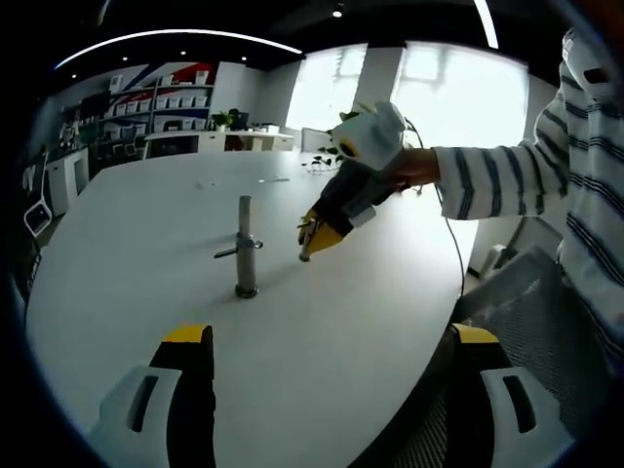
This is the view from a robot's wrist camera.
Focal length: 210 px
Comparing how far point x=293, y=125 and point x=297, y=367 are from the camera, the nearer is point x=297, y=367.
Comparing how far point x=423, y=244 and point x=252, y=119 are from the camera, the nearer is point x=423, y=244.
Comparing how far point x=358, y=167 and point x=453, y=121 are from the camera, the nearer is point x=358, y=167.
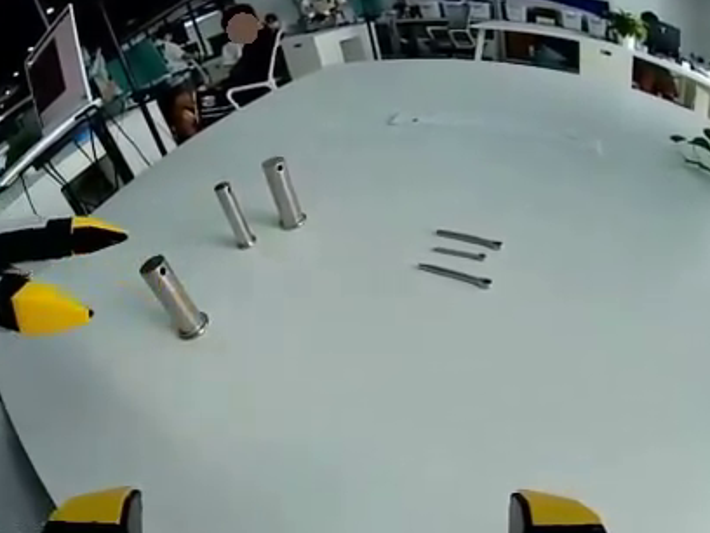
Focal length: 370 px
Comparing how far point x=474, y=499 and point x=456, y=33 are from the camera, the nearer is point x=474, y=499.
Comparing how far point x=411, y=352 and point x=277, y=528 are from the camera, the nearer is point x=277, y=528.
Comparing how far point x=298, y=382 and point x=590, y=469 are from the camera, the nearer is point x=590, y=469.
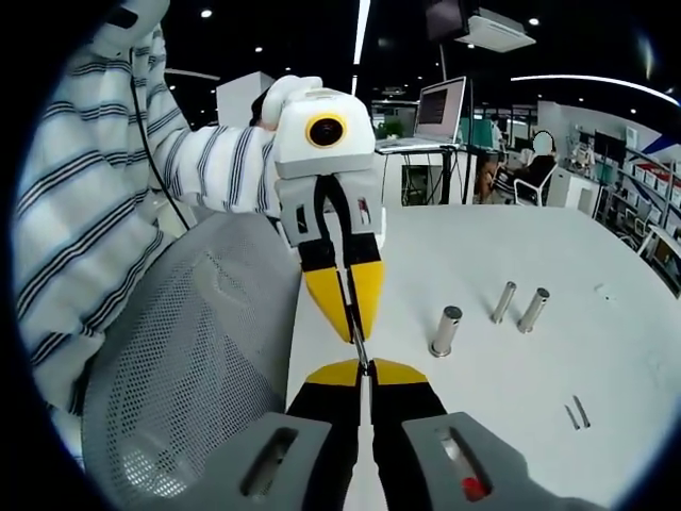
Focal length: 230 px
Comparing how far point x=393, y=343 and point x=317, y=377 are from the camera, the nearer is point x=317, y=377.
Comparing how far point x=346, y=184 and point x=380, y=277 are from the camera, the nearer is point x=380, y=277.
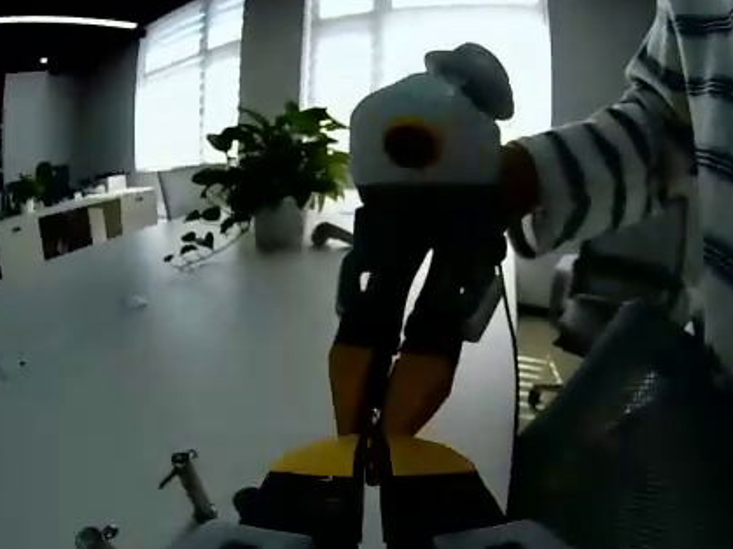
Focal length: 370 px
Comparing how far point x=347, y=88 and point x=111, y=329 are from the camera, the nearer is point x=111, y=329.
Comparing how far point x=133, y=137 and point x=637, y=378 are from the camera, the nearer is point x=637, y=378.
